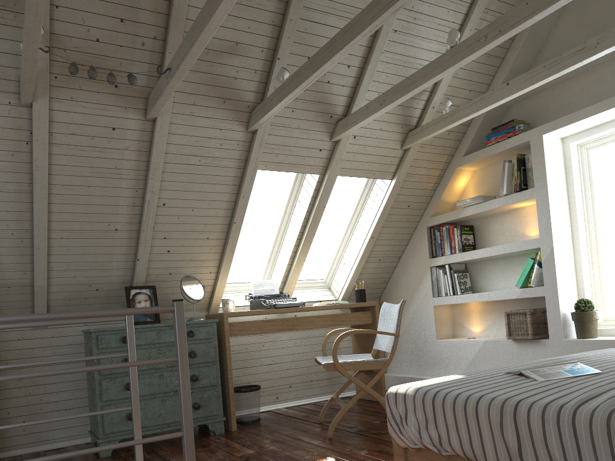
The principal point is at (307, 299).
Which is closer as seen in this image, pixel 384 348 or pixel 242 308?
pixel 384 348

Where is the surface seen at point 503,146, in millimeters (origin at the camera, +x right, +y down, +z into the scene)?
(1362, -1063, 3669)

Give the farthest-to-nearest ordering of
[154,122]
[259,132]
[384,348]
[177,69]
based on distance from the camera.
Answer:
[384,348], [259,132], [154,122], [177,69]

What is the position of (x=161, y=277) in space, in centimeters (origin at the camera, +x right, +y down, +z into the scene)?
(-102, -15, 369)

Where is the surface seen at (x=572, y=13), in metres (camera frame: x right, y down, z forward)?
(1.71, -1.84, 3.40)

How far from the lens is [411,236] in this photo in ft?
14.8

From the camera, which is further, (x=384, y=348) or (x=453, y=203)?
(x=453, y=203)

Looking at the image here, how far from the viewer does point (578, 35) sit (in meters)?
3.37

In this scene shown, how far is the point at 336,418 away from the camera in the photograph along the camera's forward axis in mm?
3134

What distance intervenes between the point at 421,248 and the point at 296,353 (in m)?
1.37

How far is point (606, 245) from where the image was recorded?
3453mm

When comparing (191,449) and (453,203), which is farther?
(453,203)

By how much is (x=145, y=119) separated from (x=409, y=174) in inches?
78.6

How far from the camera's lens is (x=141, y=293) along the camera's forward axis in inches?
137

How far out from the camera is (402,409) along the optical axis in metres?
1.85

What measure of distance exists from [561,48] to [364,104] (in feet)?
4.49

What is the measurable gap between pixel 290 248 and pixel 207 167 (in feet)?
3.40

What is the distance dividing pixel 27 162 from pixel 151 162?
63 centimetres

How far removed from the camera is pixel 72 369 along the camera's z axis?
161 cm

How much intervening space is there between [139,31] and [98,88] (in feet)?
1.15

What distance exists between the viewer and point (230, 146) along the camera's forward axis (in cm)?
321

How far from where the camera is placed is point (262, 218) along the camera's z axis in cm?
404

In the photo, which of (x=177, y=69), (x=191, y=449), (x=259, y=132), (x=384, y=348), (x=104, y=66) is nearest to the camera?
(x=191, y=449)
